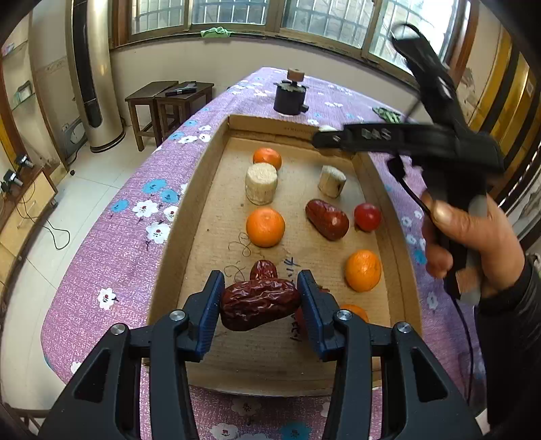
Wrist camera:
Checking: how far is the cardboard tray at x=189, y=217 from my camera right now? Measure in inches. 6.8 inches
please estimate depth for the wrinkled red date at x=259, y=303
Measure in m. 0.099 meters
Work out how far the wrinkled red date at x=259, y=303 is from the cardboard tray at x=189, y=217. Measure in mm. 106 millimeters
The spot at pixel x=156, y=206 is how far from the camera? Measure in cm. 19.0 centimeters
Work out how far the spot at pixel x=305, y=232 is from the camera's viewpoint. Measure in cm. 20.1 centimeters
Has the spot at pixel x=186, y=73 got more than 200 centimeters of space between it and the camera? No
